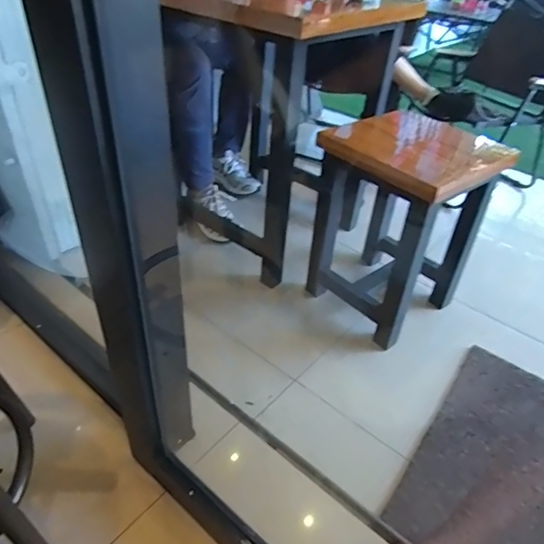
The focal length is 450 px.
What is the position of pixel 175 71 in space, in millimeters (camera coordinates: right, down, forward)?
(-272, -568, 1272)

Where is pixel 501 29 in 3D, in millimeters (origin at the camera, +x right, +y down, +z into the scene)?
(987, -1045, 1941)

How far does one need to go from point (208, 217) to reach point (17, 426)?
862 mm

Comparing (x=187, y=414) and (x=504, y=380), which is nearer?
(x=187, y=414)

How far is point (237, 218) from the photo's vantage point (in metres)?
1.558

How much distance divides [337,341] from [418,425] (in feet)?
0.961

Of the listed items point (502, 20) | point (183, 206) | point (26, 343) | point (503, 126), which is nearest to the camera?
point (26, 343)

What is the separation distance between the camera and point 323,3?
3.735 ft

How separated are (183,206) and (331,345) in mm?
652

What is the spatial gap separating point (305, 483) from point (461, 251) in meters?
0.746

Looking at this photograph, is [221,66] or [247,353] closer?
[247,353]

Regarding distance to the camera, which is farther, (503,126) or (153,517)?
(503,126)

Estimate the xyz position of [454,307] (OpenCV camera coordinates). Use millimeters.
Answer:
(553, 106, 1365)

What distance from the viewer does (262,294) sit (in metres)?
1.344

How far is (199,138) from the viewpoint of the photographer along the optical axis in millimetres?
1445

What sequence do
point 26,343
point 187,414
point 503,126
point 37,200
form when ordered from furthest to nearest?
point 503,126, point 37,200, point 26,343, point 187,414

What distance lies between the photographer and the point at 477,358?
1179 mm

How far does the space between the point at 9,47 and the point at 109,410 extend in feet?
2.610

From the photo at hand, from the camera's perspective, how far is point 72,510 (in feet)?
2.630

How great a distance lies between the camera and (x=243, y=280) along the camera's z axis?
4.509ft

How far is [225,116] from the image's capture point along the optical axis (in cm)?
171.1

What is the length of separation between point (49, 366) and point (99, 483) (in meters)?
0.301

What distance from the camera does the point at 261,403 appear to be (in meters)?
1.043
